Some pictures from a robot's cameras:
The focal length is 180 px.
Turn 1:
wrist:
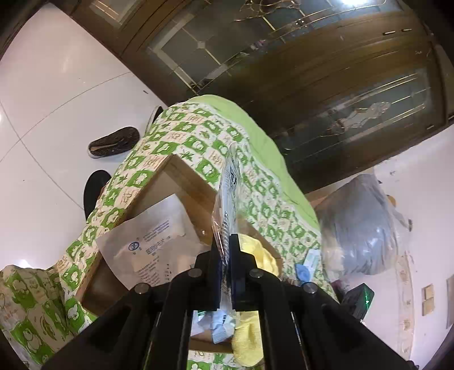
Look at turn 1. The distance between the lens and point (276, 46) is 24.3 inches.
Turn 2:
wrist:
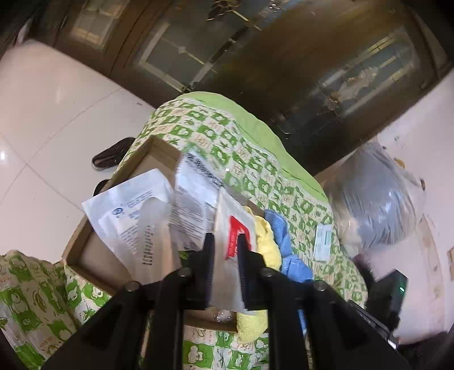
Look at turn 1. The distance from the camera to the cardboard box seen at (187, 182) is 9.4 inches.
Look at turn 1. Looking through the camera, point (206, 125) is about 13.7 inches away.
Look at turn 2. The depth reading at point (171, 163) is 9.9 inches.
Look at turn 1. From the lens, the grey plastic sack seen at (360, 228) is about 19.3 inches away.
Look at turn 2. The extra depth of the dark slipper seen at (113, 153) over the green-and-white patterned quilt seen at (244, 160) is 7.9 inches.
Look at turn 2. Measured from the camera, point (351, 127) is 33.6 inches away.
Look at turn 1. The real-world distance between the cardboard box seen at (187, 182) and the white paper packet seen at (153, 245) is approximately 4.3 inches.
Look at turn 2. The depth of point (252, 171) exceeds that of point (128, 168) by 8.1 inches.
